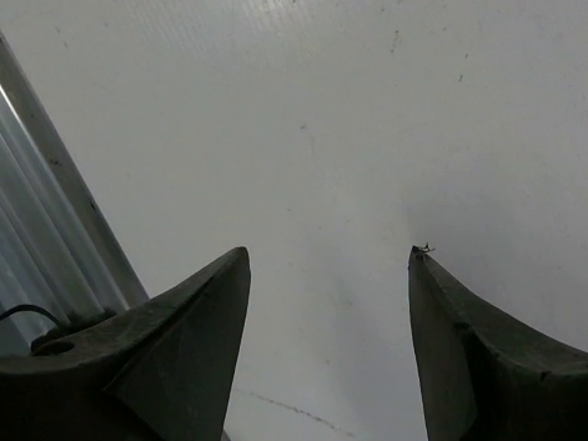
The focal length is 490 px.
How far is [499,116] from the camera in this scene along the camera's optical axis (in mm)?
218

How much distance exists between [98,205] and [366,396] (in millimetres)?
196

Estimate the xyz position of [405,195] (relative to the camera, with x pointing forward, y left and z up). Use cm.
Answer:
(24.5, -5.7, 1.3)

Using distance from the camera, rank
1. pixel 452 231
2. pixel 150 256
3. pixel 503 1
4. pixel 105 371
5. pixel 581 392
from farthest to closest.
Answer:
pixel 150 256 → pixel 452 231 → pixel 503 1 → pixel 105 371 → pixel 581 392

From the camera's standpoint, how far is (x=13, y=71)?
286 millimetres

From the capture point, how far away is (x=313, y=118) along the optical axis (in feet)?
0.802

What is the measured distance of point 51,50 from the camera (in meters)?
0.275

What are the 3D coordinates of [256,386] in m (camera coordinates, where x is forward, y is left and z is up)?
(0.317, 0.023, -0.104)

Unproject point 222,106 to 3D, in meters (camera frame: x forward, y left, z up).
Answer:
(0.257, 0.036, 0.059)

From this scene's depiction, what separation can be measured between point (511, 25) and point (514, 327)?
6.57 inches

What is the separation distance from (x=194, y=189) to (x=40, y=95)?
10.2 cm

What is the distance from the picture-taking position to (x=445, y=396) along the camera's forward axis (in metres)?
0.091

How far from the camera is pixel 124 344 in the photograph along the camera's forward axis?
3.24 inches

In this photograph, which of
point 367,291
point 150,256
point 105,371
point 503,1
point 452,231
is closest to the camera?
point 105,371

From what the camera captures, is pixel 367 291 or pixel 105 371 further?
pixel 367 291

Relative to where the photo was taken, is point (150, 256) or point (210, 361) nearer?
point (210, 361)

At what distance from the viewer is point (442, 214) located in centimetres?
24.2

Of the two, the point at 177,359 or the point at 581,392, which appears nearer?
the point at 581,392

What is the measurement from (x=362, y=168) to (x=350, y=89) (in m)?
0.040

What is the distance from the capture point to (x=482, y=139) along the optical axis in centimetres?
22.3

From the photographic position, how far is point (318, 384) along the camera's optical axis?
30.2cm

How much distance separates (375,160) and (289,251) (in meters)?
0.072

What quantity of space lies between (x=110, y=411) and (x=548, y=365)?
0.192 ft
